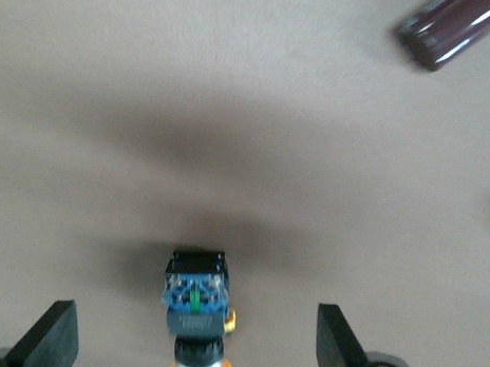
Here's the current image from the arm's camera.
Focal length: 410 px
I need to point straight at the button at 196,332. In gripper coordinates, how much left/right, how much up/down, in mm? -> 6 millimeters to the left, 42 millimeters down.
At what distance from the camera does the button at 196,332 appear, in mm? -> 228 millimeters.
